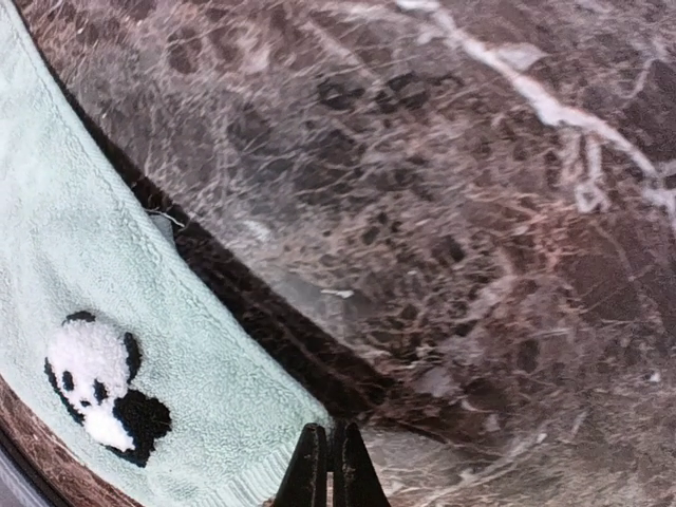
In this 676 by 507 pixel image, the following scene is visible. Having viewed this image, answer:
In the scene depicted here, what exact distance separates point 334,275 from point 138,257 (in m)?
0.068

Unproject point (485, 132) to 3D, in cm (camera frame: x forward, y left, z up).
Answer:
(8.5, -4.1, 3.2)

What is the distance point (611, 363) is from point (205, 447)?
14.2 centimetres

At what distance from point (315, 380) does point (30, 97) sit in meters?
0.175

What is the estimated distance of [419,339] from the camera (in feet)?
0.321

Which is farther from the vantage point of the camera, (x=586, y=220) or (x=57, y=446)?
(x=57, y=446)

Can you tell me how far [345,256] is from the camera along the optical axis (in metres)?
0.099

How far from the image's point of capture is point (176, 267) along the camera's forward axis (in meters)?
0.111

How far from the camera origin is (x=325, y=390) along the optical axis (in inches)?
4.22

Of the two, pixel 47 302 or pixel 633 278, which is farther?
pixel 47 302

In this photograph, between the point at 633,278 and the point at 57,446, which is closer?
the point at 633,278

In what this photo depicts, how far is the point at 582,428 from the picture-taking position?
89 millimetres

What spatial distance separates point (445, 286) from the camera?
0.094 meters

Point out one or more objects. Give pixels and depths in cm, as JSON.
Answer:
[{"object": "towel", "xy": [128, 286], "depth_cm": 11.5}]

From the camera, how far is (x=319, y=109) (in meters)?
0.095

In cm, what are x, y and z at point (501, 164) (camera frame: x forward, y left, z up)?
(8.5, -4.5, 2.4)

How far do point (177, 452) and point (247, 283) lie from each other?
78 mm

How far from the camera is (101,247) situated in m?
0.115
